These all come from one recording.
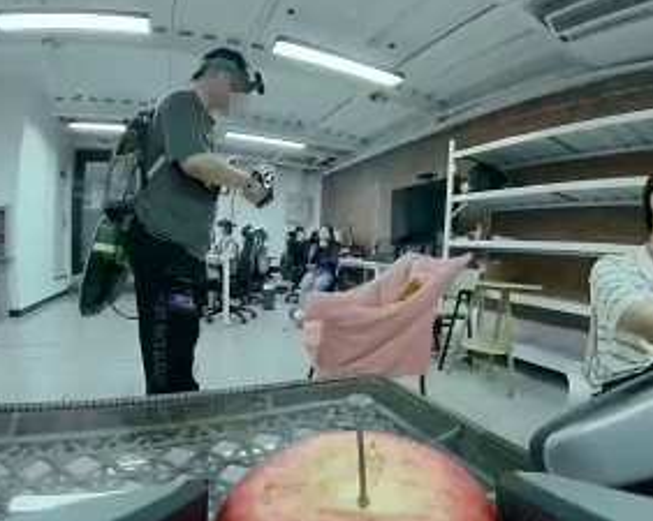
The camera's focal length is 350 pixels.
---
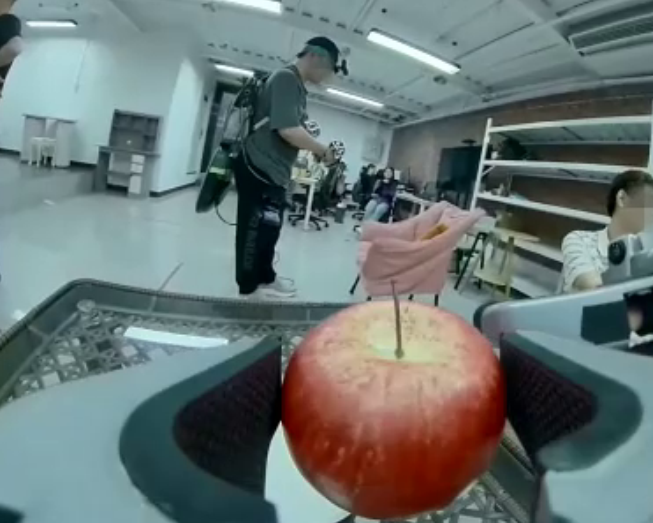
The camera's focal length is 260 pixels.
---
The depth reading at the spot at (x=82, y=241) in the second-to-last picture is 5.70 metres.
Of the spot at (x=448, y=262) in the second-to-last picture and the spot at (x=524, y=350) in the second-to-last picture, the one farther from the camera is the spot at (x=524, y=350) in the second-to-last picture.
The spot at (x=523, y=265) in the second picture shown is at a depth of 2.80 metres.
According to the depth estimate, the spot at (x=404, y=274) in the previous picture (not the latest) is 1.99 metres from the camera.
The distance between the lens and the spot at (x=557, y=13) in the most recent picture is 1.16 metres.
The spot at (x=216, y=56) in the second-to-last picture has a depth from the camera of 1.38 metres.
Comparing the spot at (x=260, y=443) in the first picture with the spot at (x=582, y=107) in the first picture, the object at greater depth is the spot at (x=582, y=107) in the first picture.
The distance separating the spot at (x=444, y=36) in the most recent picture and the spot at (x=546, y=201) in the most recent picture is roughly 2.51 metres.
